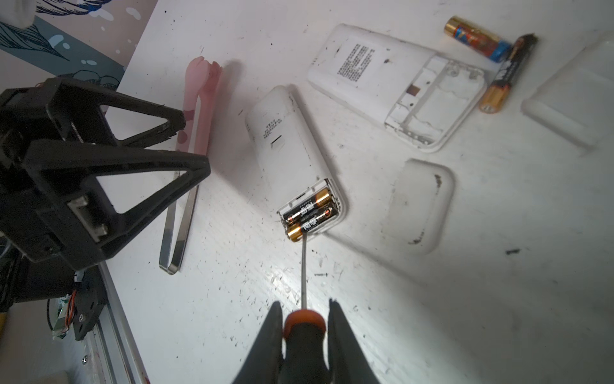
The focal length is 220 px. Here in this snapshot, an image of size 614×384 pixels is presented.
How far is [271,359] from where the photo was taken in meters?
0.063

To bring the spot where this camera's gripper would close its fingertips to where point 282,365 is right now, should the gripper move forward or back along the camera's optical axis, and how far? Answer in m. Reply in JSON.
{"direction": "back", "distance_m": 0.025}

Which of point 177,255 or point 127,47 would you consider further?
point 127,47

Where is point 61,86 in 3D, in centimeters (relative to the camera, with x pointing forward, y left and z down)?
(15.8, 17.9, -7.0)

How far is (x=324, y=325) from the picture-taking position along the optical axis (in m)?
0.086

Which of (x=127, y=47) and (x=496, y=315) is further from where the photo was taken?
(x=127, y=47)

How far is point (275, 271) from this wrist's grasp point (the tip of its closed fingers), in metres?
0.092

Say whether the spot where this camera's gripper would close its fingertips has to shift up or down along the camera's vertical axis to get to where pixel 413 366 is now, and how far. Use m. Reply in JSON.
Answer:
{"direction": "down", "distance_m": 0.046}

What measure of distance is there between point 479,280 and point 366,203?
0.244ft

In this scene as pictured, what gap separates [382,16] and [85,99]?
0.814 feet

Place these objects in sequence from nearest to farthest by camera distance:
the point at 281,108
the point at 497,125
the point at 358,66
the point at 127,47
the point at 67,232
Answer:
the point at 67,232, the point at 497,125, the point at 358,66, the point at 281,108, the point at 127,47

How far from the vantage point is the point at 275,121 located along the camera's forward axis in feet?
0.647

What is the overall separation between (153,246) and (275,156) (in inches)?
8.55

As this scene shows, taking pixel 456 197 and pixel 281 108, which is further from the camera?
pixel 281 108

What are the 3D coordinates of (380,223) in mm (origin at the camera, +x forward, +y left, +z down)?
(149, -52, 23)

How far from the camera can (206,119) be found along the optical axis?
25.5cm

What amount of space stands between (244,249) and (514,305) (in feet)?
0.621

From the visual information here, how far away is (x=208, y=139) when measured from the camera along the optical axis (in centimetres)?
26.0

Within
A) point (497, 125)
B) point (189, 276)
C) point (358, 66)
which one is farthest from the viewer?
point (189, 276)

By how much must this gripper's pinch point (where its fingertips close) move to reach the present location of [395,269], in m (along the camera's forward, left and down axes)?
(0.045, -0.059, -0.001)

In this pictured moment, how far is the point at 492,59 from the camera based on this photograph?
134mm

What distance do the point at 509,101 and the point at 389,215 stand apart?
94mm

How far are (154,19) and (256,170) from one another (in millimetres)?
486

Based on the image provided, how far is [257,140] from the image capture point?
0.204 m

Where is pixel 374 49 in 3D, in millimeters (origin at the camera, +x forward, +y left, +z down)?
(160, -51, -97)

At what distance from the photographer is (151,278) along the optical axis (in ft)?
0.879

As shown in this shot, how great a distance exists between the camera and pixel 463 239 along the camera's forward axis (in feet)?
0.411
